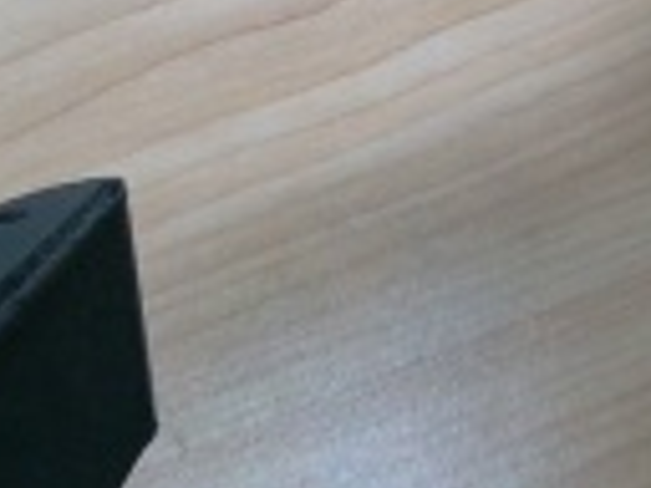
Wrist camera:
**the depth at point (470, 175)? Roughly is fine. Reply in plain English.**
Point (470, 175) has a depth from the camera of 17 cm.

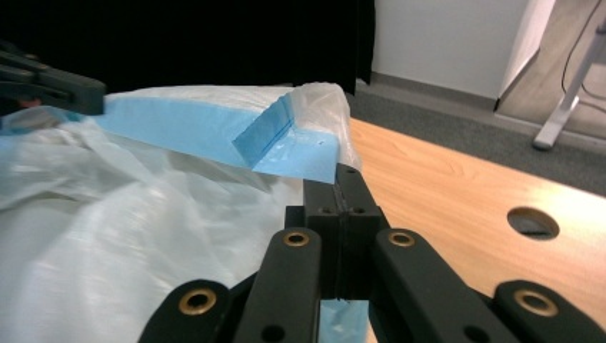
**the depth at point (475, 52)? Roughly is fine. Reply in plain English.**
Point (475, 52) has a depth from the camera of 153 cm.

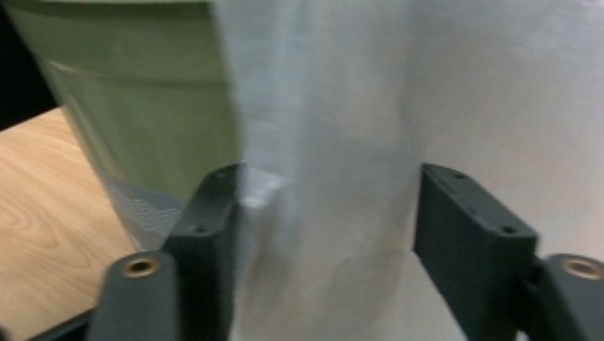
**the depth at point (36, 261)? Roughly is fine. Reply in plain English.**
Point (36, 261) has a depth from the camera of 28 cm.

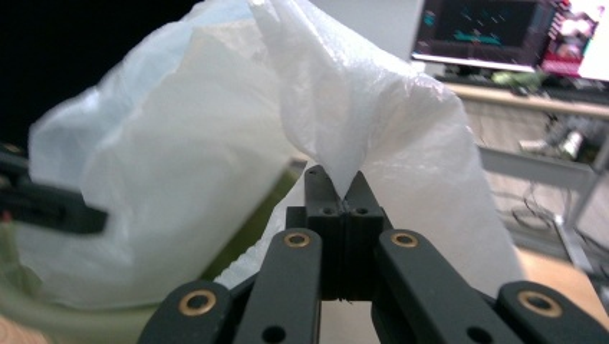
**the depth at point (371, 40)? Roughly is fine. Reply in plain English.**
Point (371, 40) has a depth from the camera of 173 cm.

